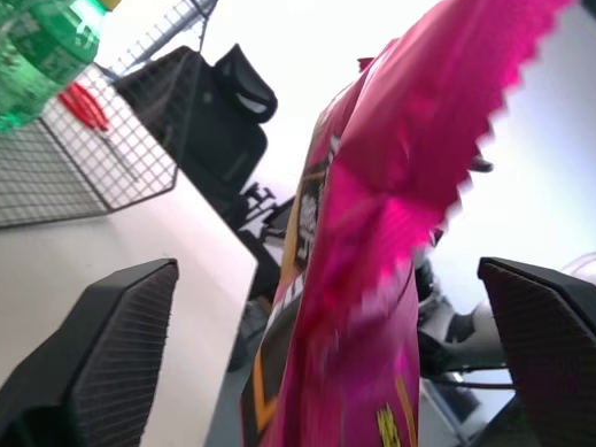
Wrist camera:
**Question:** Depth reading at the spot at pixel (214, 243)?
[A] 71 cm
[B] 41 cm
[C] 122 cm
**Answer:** A

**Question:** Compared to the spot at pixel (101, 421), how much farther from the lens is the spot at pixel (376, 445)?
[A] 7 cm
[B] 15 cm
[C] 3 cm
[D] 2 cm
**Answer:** C

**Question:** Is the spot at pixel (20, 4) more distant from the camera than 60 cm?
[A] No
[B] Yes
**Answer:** A

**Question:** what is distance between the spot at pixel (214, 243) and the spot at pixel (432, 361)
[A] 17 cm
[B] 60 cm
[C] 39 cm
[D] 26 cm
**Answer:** C

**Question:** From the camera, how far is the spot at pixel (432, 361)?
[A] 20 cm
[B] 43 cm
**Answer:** B

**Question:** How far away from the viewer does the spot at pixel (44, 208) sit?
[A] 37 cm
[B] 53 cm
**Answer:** A

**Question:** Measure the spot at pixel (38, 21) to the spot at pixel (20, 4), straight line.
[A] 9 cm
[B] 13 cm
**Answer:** A

